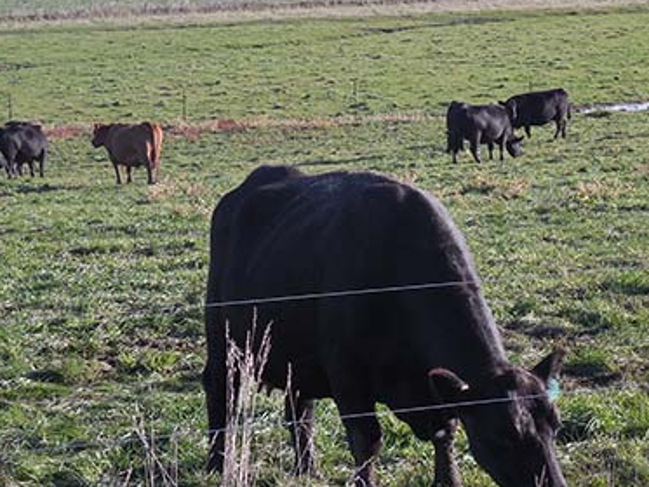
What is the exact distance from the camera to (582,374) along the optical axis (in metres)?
9.70

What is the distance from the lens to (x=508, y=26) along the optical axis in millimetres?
66382

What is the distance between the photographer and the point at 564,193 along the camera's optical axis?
1937 centimetres

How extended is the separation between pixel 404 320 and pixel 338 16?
67524 mm

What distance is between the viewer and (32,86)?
49.9 m

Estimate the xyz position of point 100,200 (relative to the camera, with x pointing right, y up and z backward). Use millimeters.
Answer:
(-3715, 706, -24125)

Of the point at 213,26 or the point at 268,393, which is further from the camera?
the point at 213,26

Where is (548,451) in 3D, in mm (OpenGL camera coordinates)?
(1014, -941, -6439)

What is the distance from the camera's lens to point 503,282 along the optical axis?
12493mm

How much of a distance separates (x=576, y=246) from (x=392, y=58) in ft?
135

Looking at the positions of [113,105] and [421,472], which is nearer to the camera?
[421,472]

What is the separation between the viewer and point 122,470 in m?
8.01

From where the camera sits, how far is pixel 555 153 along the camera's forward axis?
2974cm

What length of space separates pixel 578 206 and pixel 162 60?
40.9m

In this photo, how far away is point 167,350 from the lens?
35.7 ft

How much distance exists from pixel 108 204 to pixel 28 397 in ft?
42.5

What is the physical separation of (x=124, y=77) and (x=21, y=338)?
41.4m

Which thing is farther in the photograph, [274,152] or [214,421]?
[274,152]

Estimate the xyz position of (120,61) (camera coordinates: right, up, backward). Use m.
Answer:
(-7.90, 7.07, -56.57)

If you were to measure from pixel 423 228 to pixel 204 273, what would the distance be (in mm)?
6956

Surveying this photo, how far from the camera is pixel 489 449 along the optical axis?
6.57 m

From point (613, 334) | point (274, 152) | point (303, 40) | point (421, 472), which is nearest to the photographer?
point (421, 472)

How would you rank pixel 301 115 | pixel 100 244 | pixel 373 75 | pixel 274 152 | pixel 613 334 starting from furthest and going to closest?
pixel 373 75 → pixel 301 115 → pixel 274 152 → pixel 100 244 → pixel 613 334
